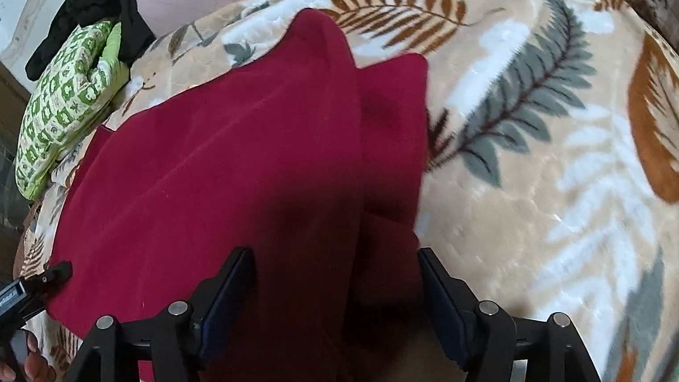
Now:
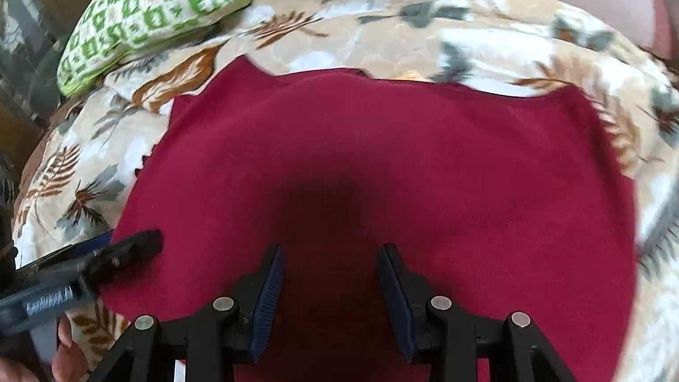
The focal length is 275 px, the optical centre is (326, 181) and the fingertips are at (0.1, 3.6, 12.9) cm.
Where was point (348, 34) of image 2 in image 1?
[166, 77]
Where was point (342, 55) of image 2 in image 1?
[167, 95]
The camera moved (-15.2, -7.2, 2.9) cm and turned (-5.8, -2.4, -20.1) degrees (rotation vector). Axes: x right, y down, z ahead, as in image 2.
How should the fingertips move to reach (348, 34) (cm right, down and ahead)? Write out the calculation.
Match in image 1: (166, 77)
Lens distortion: too large to triangulate
Depth ≈ 25.2 cm
Right of the camera ≈ 2.3 cm
Down from the camera ≈ -15.1 cm
Offset = (right, down, depth) − fingertips = (2.3, -15.1, 25.2) − (0.1, 3.6, 12.9) = (2.2, -18.7, 12.3) cm
Would the fingertips close on that exact spot? no
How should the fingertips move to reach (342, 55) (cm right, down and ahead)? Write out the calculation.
Match in image 1: (167, 95)
Lens distortion: too large to triangulate
Depth ≈ 25.7 cm
Right of the camera ≈ 1.6 cm
Down from the camera ≈ -12.7 cm
Offset = (right, down, depth) − fingertips = (1.6, -12.7, 25.7) − (0.1, 3.6, 12.9) = (1.5, -16.3, 12.8) cm
Would the fingertips close on that exact spot? no
